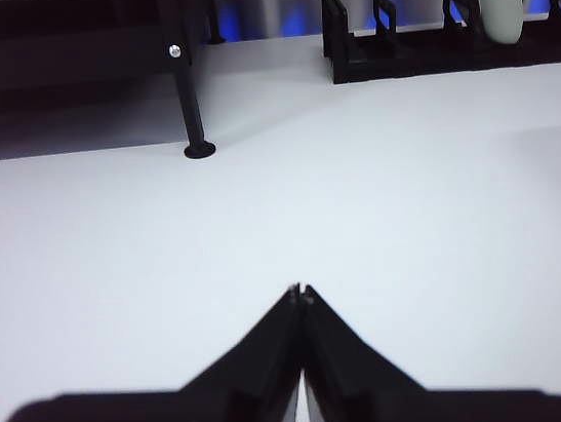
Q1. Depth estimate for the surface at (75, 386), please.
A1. I'd estimate 23.8 cm.

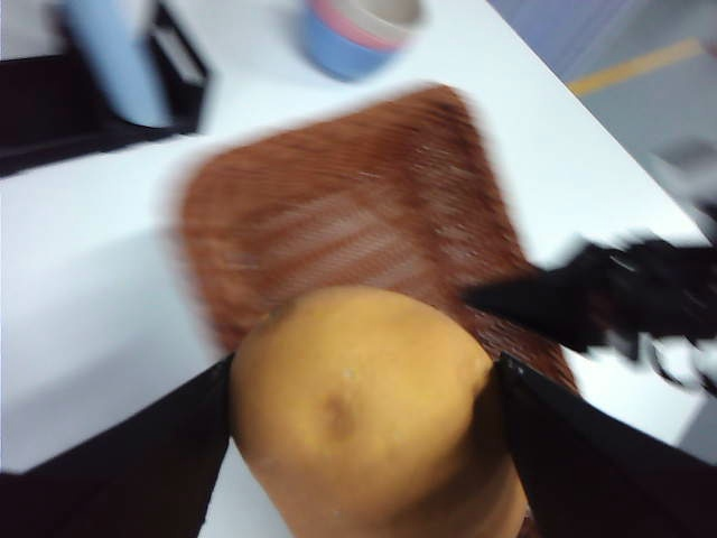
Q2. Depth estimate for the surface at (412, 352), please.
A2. I'd estimate 11.1 cm.

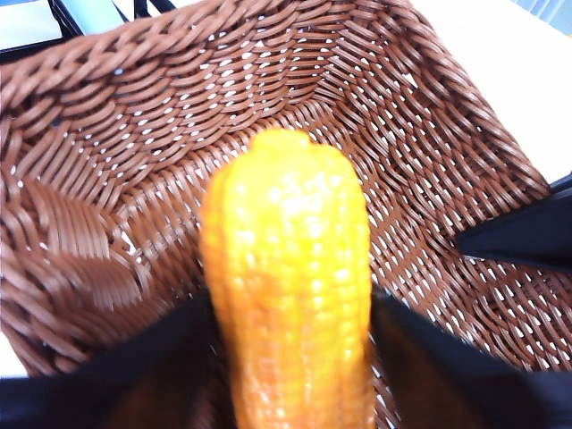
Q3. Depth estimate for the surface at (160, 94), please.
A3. I'd estimate 20.3 cm.

